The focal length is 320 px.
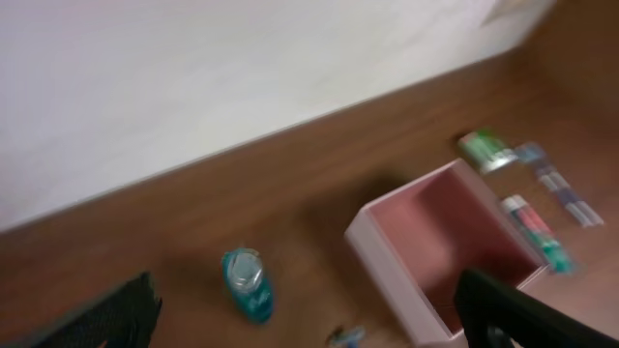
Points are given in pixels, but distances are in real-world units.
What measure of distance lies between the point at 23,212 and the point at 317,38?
0.51m

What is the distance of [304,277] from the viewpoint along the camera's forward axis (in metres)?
0.47

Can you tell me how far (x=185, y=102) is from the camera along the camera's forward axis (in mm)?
448

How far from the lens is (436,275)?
497 millimetres

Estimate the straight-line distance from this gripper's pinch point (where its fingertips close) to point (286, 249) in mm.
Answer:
407

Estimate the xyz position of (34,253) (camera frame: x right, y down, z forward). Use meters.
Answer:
(-0.397, 0.114, 0.447)

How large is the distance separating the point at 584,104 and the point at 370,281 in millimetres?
727

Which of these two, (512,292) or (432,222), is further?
(432,222)

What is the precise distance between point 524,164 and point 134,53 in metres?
0.71

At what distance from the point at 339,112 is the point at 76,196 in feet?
1.60

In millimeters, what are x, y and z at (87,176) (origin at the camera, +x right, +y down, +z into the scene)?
(-332, 3, 465)

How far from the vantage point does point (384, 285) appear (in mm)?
470

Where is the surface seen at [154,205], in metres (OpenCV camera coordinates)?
(-0.252, 0.050, 0.506)

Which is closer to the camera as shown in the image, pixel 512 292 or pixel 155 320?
pixel 512 292

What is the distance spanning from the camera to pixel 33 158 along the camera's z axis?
1.297ft

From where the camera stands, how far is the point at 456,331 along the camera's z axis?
40.7 cm

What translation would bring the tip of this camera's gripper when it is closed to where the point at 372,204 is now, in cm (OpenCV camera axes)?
(8.9, 0.8, 34.7)

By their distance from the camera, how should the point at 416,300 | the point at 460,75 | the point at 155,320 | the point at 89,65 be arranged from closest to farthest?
the point at 155,320 → the point at 89,65 → the point at 416,300 → the point at 460,75

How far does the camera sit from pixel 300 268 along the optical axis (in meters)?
0.48

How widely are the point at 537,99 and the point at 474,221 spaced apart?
444 millimetres

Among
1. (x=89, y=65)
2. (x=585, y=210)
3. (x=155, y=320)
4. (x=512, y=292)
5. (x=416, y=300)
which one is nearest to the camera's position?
(x=512, y=292)

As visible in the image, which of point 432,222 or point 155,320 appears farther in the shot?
point 432,222

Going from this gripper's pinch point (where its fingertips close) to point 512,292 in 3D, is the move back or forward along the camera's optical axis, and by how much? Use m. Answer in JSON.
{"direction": "back", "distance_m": 0.021}

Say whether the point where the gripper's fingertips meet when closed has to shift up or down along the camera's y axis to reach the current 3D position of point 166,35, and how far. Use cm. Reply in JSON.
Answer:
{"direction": "up", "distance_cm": 19.4}

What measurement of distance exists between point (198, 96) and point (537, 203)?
0.63m

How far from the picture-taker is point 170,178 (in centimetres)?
53.4

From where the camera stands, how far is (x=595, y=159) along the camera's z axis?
66.9 centimetres
